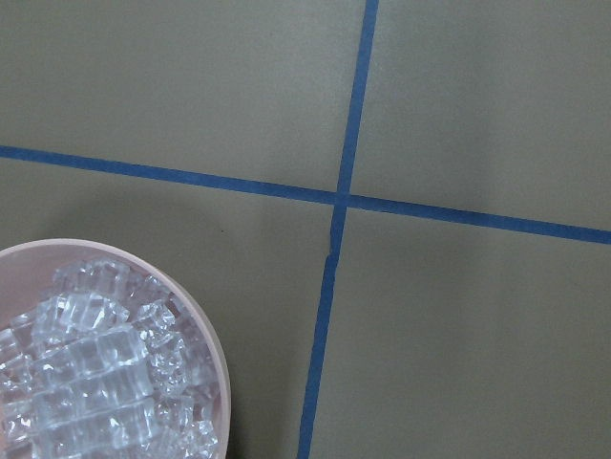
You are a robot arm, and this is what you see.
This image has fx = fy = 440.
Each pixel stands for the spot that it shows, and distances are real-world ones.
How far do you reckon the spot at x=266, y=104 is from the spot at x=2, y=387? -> 28.2 cm.
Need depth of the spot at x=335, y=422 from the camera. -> 33.4 cm.
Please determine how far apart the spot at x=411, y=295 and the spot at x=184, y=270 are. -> 17.9 cm.
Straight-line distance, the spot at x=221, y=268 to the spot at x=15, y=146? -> 20.4 cm.
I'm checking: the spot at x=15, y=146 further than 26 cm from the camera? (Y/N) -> Y.
